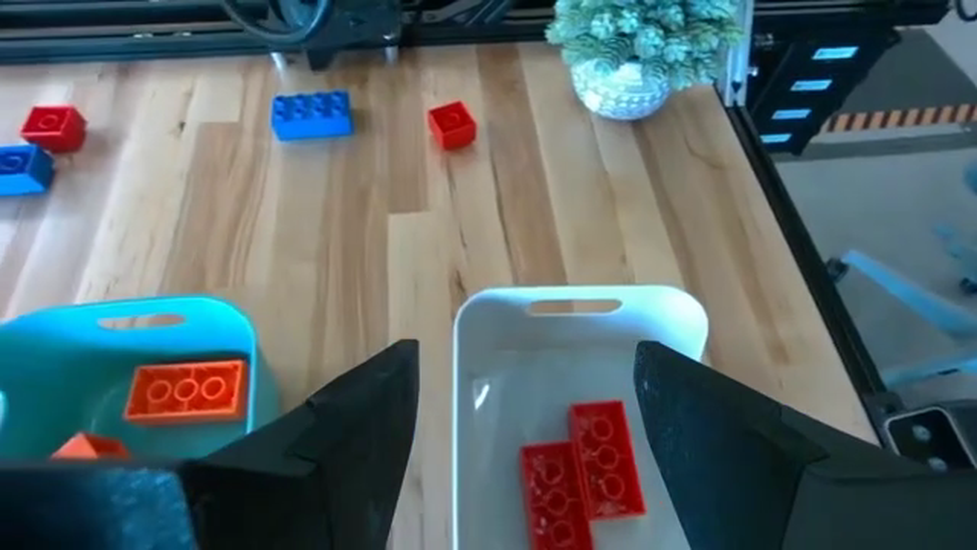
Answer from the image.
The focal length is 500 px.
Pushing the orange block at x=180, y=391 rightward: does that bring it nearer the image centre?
yes
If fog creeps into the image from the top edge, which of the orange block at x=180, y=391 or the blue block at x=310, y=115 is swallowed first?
the blue block
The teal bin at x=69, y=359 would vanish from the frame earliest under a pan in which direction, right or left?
right
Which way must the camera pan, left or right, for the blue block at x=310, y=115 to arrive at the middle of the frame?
left
